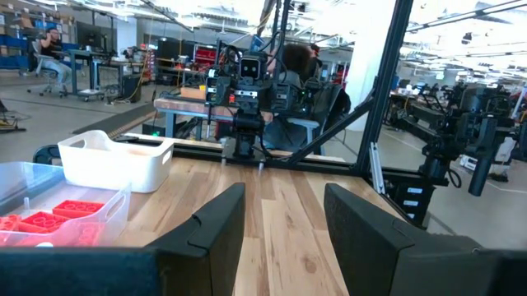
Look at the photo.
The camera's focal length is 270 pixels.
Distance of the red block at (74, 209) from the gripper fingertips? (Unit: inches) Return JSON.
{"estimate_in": 16.5}
